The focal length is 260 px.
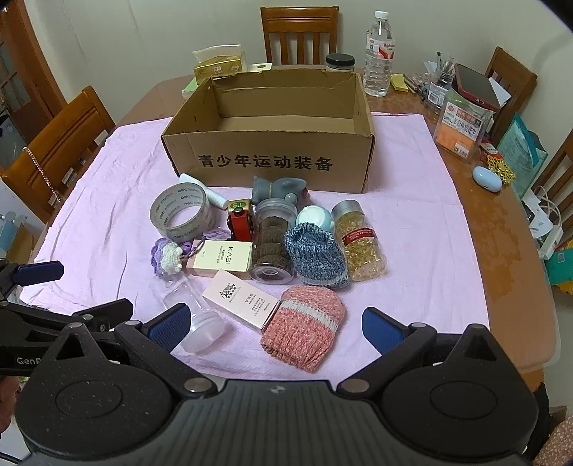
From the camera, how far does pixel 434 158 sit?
40.8 cm

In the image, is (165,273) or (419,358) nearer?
(419,358)

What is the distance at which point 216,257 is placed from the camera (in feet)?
1.042

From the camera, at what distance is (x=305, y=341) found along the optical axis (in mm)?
247

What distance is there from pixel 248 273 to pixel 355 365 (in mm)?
160

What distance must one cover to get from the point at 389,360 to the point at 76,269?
18.33 inches

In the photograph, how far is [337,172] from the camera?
1.142ft

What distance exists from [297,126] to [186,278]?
1.138 feet

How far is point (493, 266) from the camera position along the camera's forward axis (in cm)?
29.0

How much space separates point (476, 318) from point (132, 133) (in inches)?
30.44

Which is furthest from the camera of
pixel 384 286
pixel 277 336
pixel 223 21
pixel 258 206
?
pixel 223 21

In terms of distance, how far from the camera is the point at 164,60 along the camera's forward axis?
4.078 ft

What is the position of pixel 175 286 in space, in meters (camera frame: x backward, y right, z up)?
(-0.325, -0.131, -0.053)

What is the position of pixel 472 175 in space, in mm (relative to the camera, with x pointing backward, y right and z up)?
(-386, 361, 131)

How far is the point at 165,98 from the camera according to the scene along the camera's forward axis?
0.650m

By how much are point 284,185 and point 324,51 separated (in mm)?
1218

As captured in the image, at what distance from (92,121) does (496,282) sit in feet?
3.335

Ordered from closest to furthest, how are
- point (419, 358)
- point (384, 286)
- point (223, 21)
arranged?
point (419, 358) → point (384, 286) → point (223, 21)

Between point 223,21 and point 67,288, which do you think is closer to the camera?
point 67,288

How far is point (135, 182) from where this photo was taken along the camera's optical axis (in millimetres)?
443

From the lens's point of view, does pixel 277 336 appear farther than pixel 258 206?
No

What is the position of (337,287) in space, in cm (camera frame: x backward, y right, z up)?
(-30.5, 7.0, -4.9)

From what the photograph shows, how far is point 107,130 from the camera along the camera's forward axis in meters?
0.663
